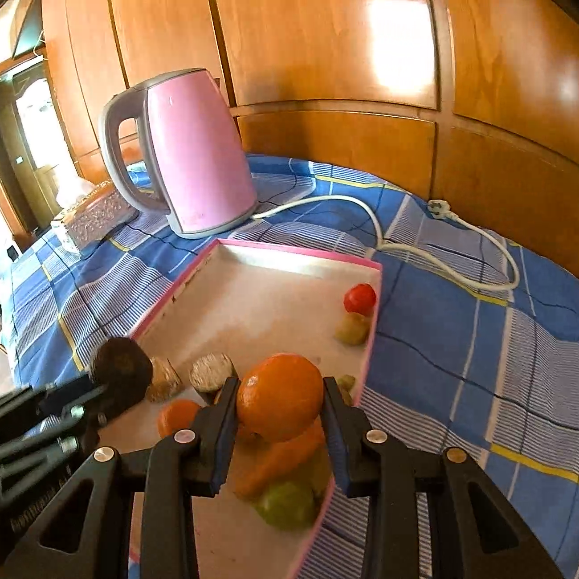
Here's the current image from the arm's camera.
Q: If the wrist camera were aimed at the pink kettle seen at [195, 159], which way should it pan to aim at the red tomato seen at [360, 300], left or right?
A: right
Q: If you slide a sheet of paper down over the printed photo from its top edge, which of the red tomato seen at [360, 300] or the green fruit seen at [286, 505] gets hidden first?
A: the red tomato
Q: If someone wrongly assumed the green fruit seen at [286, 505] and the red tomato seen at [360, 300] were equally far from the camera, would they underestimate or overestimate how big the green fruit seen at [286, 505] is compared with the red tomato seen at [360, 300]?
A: overestimate
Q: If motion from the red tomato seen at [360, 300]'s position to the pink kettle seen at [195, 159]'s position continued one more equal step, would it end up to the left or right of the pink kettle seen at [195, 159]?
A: left
